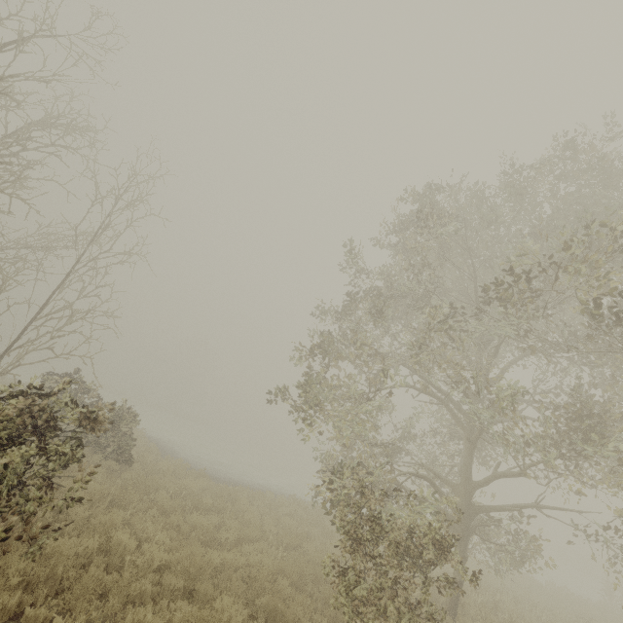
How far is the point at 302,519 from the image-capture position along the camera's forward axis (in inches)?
551

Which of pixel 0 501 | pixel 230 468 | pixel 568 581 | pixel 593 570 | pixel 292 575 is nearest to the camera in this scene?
pixel 0 501

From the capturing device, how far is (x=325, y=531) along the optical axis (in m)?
12.7

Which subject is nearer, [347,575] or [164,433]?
[347,575]

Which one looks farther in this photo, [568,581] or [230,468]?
[568,581]

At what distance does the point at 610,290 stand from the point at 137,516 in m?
10.8

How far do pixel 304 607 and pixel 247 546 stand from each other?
2.68 metres

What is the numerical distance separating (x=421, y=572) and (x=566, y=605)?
58.6ft

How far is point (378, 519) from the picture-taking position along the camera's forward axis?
5594mm

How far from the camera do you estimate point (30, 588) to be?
4.68 meters

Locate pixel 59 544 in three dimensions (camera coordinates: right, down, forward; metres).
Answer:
(-4.36, 4.04, 5.40)

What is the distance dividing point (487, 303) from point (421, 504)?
507cm

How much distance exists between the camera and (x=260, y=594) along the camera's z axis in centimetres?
644

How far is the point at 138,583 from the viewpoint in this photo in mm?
5707

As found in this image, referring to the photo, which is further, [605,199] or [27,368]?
[27,368]

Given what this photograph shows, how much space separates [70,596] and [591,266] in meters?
9.93

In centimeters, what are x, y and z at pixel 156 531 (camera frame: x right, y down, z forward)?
(-381, 541, 764)

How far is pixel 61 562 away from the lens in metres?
5.08

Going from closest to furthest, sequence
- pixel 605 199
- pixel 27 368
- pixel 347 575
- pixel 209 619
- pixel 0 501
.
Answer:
pixel 0 501 < pixel 209 619 < pixel 347 575 < pixel 605 199 < pixel 27 368

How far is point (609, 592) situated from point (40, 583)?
30695mm
